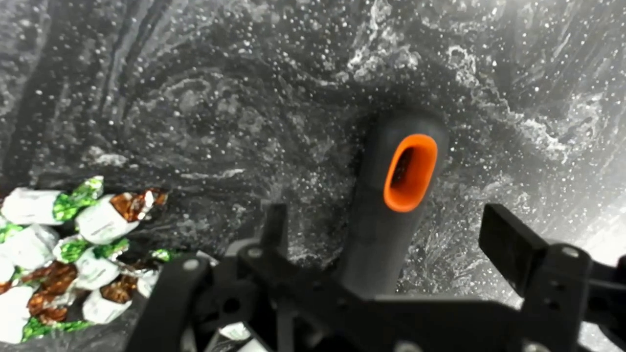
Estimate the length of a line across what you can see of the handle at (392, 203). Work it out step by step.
True span ≈ 3.2 cm
Edge pixels: (355, 189), (421, 214)
Span in the image = sqrt((421 - 355)^2 + (214 - 189)^2) = 71 px
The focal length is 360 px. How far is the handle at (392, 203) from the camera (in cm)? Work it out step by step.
Distance from the camera = focal length * true span / span in the image = 360 * 3.2 / 71 = 16.2 cm
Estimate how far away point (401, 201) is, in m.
0.15
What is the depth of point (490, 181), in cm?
19.2
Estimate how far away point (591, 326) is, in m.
0.26
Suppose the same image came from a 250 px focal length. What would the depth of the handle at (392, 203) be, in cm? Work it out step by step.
Distance from the camera = focal length * true span / span in the image = 250 * 3.2 / 71 = 11.3 cm
